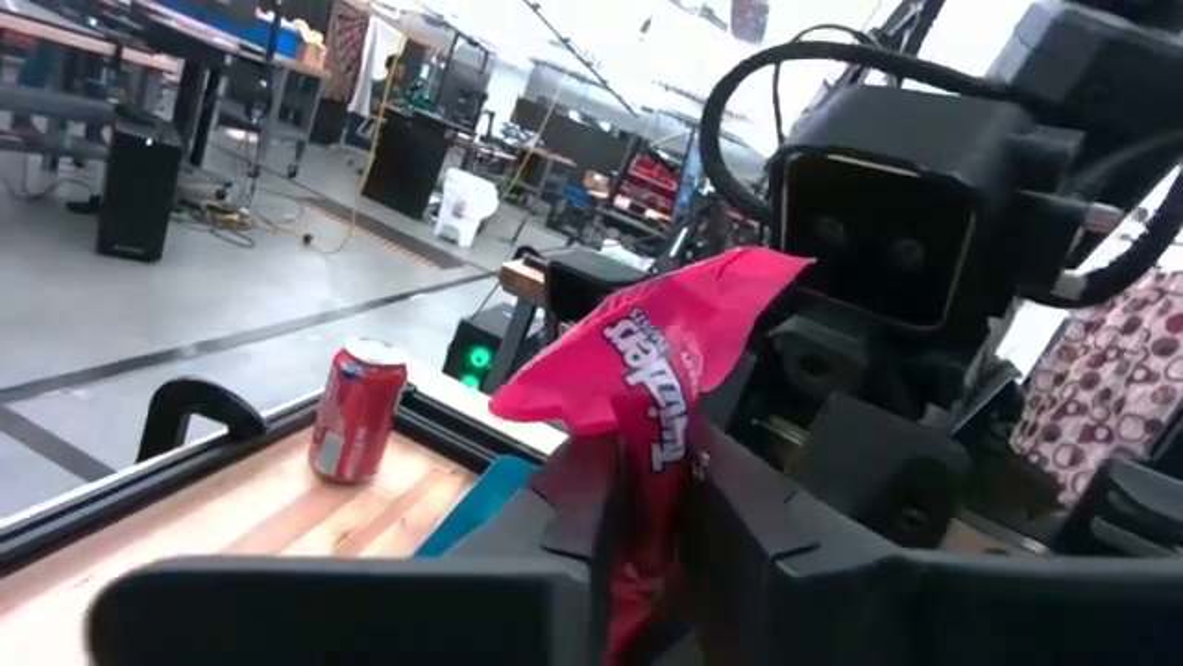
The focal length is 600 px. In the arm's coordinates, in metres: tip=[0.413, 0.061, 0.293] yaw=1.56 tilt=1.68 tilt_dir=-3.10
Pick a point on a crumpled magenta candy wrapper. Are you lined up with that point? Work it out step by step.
Crumpled magenta candy wrapper: pixel (646, 400)
Where the gripper would land if lowered vertically: (650, 442)
Error right in the image: about -0.008 m
Error up in the image: about -0.020 m (as if seen from straight overhead; perspective puts the point's pixel above the landing spot)
Image right, in the arm's axes = (cos(yaw), sin(yaw)) = (cos(1.56), sin(1.56)) = (0.011, 1.000)
Image up, in the arm's axes = (-sin(yaw), cos(yaw)) = (-1.000, 0.011)
Move = error right * image right + error up * image up = -0.008 * (0.011, 1.000) + (-0.020) * (-1.000, 0.011) = (0.020, -0.008) m
Goal = tip + move = (0.413, 0.061) + (0.020, -0.008) = (0.433, 0.053) m
Distance to move = sqrt(0.020^2 + (-0.008)^2) = 0.022 m
Lined up (within 0.02 m)? 0.022 >= 0.02, so no
